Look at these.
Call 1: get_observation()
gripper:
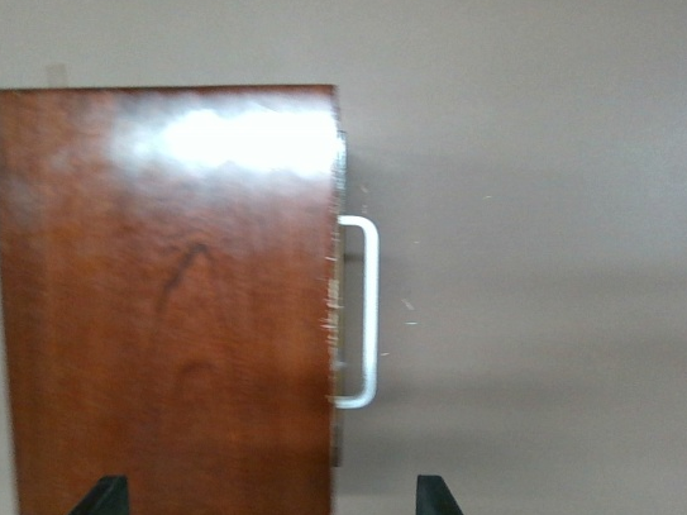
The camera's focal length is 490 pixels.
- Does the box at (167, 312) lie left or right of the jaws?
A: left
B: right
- A
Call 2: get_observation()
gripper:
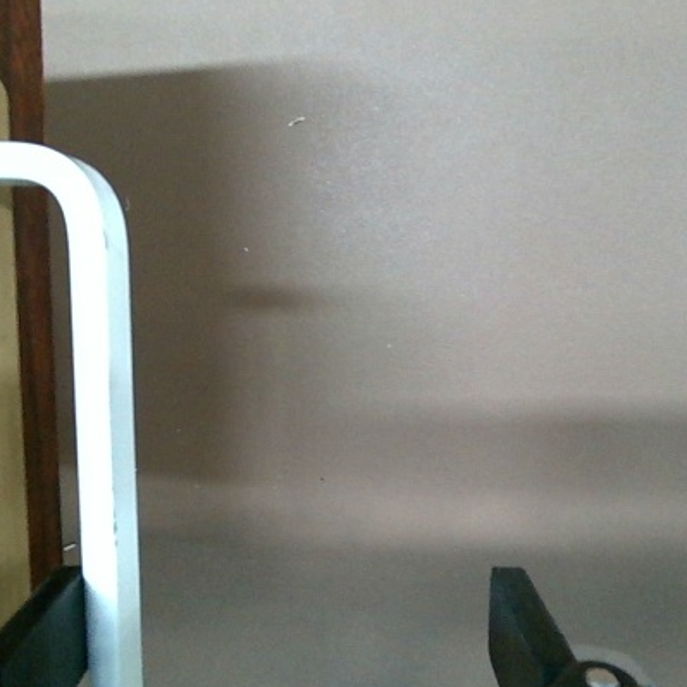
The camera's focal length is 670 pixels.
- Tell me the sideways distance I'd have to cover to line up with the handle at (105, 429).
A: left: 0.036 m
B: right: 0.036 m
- A
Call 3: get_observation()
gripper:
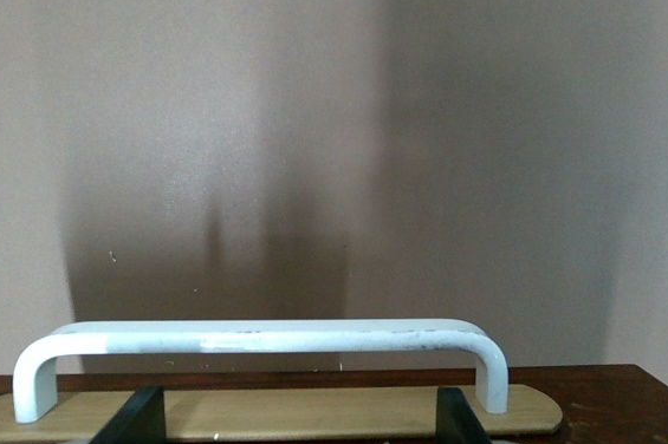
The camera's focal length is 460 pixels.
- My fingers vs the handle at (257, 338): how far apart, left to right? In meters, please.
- Left: 0.014 m
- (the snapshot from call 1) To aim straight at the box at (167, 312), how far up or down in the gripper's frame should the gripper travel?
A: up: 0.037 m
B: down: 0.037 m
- A
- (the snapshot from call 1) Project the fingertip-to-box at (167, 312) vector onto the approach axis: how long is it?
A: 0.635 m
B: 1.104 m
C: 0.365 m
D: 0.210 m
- D
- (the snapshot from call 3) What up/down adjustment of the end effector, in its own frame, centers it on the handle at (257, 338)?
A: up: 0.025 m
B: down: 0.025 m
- A
